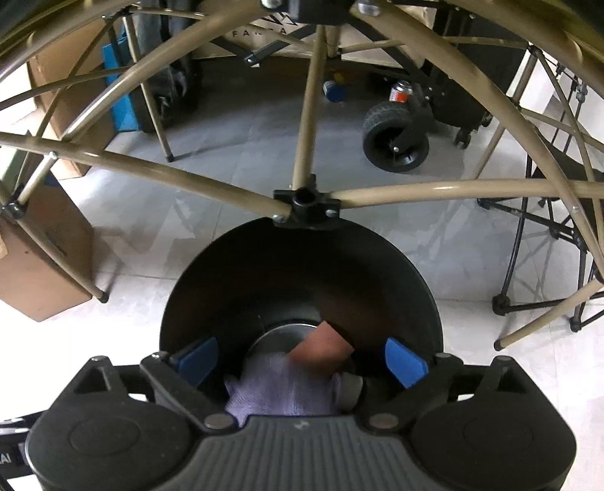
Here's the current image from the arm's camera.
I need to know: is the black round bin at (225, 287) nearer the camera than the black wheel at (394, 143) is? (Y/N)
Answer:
Y
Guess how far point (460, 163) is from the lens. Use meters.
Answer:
0.730 meters
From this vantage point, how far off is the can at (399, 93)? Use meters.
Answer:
0.630 meters
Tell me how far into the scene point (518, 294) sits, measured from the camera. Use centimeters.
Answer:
52.2 centimeters
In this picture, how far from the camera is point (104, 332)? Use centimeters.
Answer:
45.1 centimeters
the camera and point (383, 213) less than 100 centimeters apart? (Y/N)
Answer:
Y
